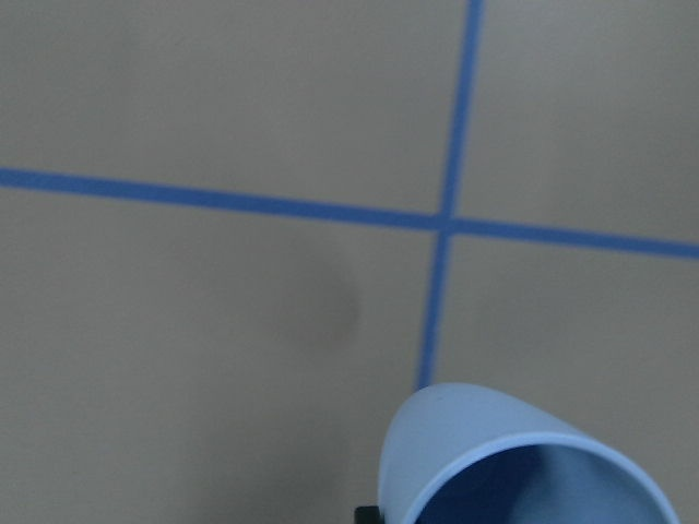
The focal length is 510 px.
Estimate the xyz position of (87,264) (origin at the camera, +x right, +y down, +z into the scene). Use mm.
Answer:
(-140, 0, 271)

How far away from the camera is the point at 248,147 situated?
0.28 m

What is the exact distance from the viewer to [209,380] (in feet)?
0.94

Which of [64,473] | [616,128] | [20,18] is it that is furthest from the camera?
[616,128]

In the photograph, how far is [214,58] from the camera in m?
0.27

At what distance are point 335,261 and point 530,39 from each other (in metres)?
0.17

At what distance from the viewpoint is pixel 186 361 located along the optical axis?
28.3 cm

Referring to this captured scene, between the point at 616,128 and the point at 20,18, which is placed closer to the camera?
the point at 20,18

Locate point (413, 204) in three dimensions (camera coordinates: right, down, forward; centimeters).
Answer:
(3.7, -3.5, 29.5)

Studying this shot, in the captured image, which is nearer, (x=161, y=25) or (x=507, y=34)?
(x=161, y=25)

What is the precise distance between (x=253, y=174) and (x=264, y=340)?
3.67 inches

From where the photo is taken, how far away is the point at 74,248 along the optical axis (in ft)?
0.89

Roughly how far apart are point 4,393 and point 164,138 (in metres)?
0.16

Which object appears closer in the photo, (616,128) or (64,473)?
(64,473)

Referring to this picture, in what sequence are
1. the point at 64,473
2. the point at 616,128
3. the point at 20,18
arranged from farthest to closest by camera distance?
the point at 616,128 → the point at 64,473 → the point at 20,18

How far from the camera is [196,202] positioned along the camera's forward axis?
0.28 metres

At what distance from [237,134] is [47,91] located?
9.8 centimetres

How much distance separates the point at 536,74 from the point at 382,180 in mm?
112

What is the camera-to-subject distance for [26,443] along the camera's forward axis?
274 mm

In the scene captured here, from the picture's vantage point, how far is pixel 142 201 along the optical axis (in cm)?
27.3

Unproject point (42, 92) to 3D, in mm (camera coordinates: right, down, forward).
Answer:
(-159, -89, 261)

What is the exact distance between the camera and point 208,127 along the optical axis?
275 millimetres

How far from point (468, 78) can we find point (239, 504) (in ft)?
0.92
